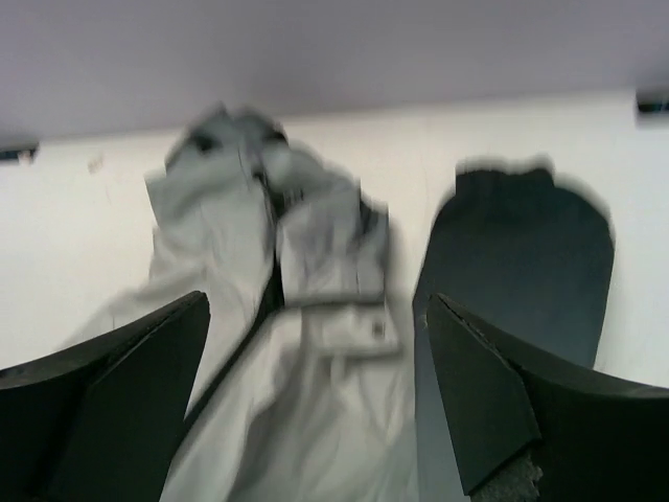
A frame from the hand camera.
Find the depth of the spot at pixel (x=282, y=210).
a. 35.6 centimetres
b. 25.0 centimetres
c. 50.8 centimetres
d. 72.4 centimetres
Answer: a.
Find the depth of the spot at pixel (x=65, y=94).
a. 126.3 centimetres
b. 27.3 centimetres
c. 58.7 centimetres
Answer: c.
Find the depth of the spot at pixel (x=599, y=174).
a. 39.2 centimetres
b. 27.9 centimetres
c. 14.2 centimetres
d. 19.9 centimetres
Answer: a.
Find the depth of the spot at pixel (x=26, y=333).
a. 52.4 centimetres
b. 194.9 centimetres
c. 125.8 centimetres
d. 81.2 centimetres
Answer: a.
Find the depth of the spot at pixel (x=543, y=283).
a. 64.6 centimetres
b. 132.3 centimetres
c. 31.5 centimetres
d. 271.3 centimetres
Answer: c.
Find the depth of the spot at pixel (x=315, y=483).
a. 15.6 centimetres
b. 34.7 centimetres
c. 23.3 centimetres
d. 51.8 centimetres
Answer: b.
